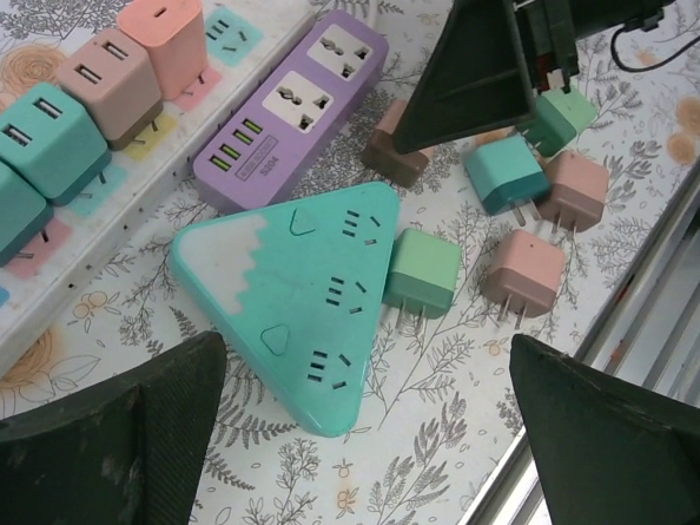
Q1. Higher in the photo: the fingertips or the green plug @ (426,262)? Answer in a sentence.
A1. In the photo, the green plug @ (426,262) appears higher than the fingertips.

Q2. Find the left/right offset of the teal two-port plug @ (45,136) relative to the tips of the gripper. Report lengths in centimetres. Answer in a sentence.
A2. Seen from the wrist camera, the teal two-port plug @ (45,136) is offset from the fingertips by 14.3 centimeters to the left.

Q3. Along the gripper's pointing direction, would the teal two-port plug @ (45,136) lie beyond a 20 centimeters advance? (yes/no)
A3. no

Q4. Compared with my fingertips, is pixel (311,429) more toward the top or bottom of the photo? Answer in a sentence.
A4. Pixel (311,429) is closer to the bottom edge than the fingertips.

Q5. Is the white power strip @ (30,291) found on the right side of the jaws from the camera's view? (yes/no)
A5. no

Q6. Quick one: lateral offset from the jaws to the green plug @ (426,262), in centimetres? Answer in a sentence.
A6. Measured left/right from the fingertips, the green plug @ (426,262) sits 3.6 centimeters to the right.

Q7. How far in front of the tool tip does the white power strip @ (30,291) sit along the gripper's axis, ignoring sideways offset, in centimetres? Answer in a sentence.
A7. The forward offset of the white power strip @ (30,291) from the gripper's fingertips along the gripper's pointing direction is 6.0 centimeters.

